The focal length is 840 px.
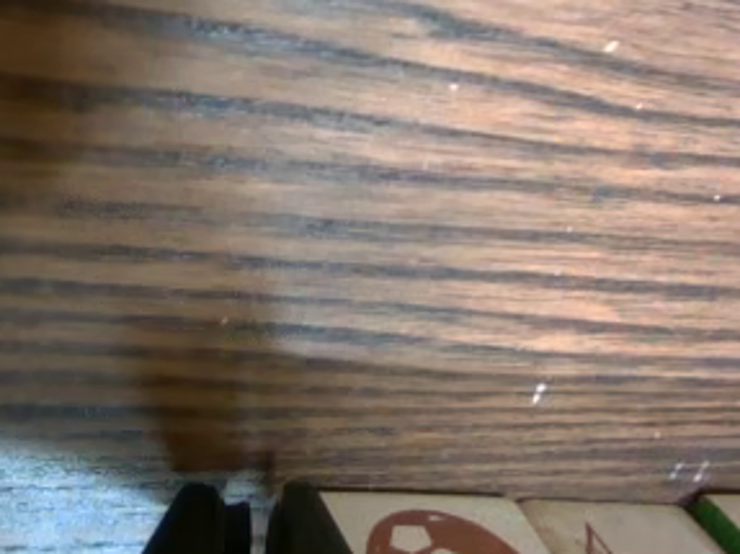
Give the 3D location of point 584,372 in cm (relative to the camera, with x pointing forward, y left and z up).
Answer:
(11.1, -2.6, -1.2)

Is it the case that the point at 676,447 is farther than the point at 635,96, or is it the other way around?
the point at 676,447

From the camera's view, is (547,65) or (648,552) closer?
(547,65)

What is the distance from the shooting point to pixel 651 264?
106mm

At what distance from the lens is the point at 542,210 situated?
0.096 meters

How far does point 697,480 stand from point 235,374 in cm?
7.2

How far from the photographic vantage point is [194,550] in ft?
0.242

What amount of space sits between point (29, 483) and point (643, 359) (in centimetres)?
7.6

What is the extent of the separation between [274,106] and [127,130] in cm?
1.4

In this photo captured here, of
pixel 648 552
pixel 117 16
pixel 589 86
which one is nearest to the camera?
pixel 117 16

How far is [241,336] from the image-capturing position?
9.1cm

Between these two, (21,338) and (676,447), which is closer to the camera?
(21,338)

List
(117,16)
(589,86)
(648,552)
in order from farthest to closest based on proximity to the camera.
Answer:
(648,552), (589,86), (117,16)

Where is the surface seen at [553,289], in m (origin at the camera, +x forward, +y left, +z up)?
(0.102, -0.021, -0.001)

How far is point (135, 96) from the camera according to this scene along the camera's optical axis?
2.93 inches

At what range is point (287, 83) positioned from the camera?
79mm

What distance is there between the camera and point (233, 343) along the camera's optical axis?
91 mm

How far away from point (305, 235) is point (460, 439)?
37 millimetres

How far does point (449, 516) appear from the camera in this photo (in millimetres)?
109

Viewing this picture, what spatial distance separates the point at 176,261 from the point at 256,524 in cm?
3.9

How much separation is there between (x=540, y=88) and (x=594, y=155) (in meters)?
0.011

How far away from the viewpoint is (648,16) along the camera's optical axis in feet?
0.292

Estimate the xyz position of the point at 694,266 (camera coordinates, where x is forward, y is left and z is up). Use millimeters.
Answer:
(108, -38, 1)
